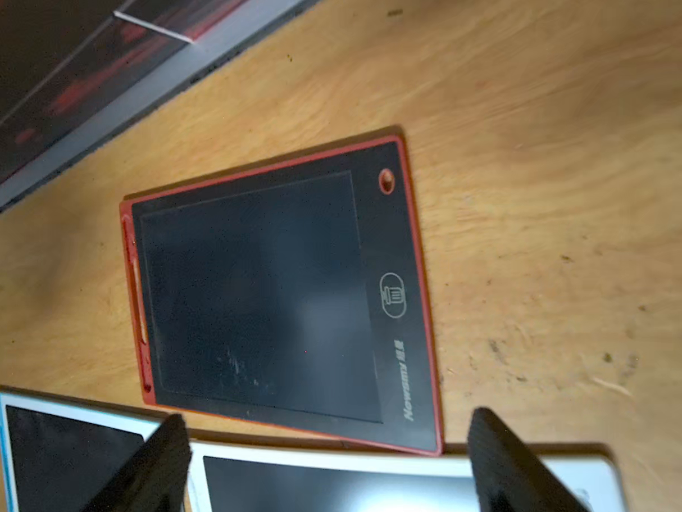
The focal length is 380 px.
**Tell me whether the white-framed tablet at (67,445) is left or right of the end effector. Use a full sentence.**
Relative to the gripper, the white-framed tablet at (67,445) is on the left.

**Does the robot need to move its hand up or down, as its camera sees things, to point at the white-framed tablet at (67,445)? Use a full sentence.**
Pointing the TCP at the white-framed tablet at (67,445) means moving it in the image down.

**how far do I still have to push forward to be even with the white-framed tablet at (67,445)
I need it in centimetres. Use a full sentence.**
The approach-axis offset between the TCP and the white-framed tablet at (67,445) is 15.6 centimeters.

